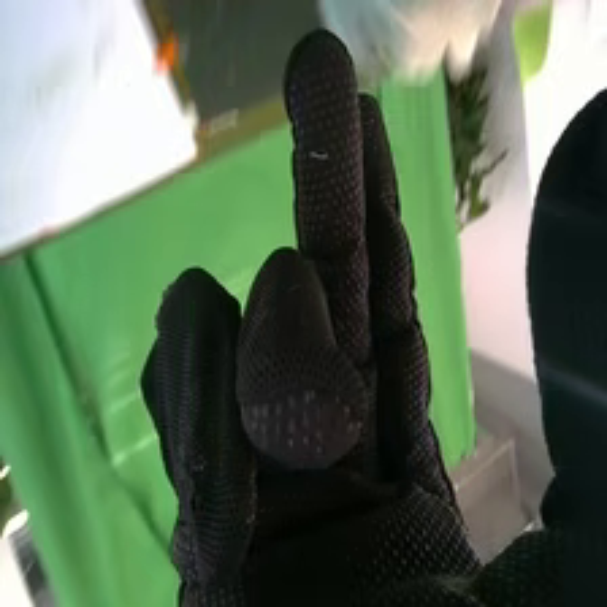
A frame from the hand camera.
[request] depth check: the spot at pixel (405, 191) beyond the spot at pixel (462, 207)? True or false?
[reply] false
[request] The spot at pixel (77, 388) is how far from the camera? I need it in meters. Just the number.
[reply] 1.13
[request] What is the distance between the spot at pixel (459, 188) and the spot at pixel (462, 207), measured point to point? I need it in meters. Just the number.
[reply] 0.12
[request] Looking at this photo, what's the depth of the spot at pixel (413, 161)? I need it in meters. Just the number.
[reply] 1.31
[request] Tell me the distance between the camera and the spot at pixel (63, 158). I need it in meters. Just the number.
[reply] 0.18
